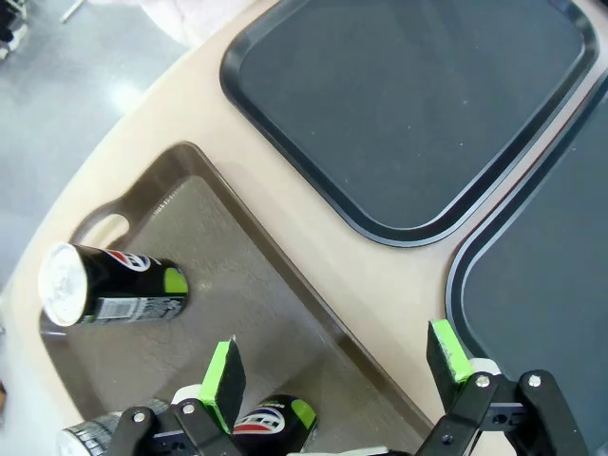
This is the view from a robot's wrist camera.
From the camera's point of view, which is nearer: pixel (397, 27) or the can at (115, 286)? the can at (115, 286)
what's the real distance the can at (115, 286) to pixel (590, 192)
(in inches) 14.3 inches
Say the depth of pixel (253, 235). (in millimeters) 273 millimeters
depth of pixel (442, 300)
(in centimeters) 23.7 centimeters
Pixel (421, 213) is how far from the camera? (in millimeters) 247 millimeters
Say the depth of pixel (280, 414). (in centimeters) 20.7 centimeters
